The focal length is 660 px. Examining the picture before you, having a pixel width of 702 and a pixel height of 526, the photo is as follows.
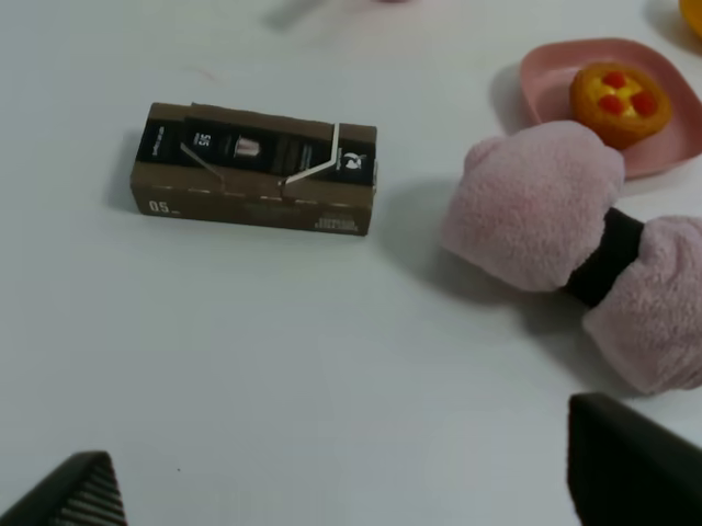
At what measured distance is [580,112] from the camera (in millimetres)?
486

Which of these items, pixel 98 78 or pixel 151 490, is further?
pixel 98 78

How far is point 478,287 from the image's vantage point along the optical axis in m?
0.435

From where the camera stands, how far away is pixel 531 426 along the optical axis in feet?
1.277

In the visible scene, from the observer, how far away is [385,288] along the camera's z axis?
0.429 m

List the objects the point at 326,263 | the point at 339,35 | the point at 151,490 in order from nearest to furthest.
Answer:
the point at 151,490
the point at 326,263
the point at 339,35

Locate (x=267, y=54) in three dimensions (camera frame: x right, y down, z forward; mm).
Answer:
(-73, -172, 540)

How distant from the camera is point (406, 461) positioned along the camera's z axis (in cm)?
37.1

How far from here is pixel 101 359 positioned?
0.387m

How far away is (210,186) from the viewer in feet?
1.371

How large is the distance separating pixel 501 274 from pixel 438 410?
8.9 centimetres

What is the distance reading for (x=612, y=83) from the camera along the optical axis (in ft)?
1.620

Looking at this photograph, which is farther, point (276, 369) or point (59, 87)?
point (59, 87)

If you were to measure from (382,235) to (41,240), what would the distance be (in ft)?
0.721

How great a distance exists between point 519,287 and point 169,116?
25.2cm

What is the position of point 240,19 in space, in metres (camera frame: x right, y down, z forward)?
(-0.097, -0.208, 0.561)

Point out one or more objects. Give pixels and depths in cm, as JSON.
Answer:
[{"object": "brown box", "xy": [256, 168], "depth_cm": 42.4}]

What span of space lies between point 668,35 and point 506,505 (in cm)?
44.3
